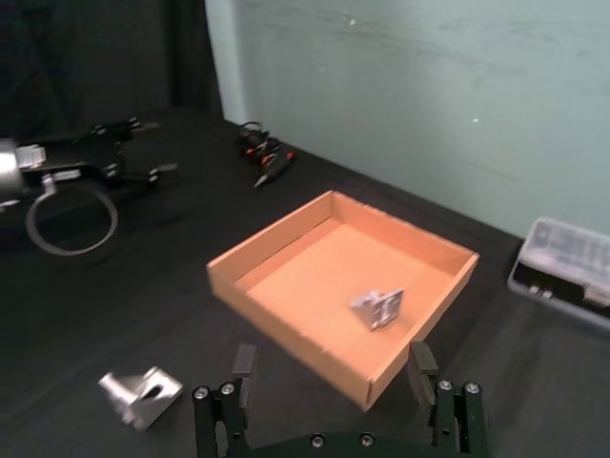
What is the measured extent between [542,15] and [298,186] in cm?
46.8

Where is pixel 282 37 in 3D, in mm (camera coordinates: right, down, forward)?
(-57, -502, 977)

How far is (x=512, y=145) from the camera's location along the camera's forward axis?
697 millimetres

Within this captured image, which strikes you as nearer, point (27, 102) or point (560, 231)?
point (560, 231)

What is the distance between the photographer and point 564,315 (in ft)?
1.256

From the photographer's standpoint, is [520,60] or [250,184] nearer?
[250,184]

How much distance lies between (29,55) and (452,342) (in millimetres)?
922

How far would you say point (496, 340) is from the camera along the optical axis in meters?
0.358

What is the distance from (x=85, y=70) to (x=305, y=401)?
862 millimetres

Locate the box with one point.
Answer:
(286,314)

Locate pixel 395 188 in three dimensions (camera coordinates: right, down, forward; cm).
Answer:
(14.1, -6.4, 58.5)

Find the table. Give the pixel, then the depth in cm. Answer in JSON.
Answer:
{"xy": [124, 305], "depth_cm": 38.3}

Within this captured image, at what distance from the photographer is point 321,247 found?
0.464m

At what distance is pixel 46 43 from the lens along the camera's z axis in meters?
0.761

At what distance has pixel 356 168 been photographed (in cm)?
99.3

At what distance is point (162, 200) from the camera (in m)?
0.547

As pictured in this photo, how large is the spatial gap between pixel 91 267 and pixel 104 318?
8.6cm

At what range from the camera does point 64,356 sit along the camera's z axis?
13.16 inches

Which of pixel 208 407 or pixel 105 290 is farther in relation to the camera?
pixel 105 290
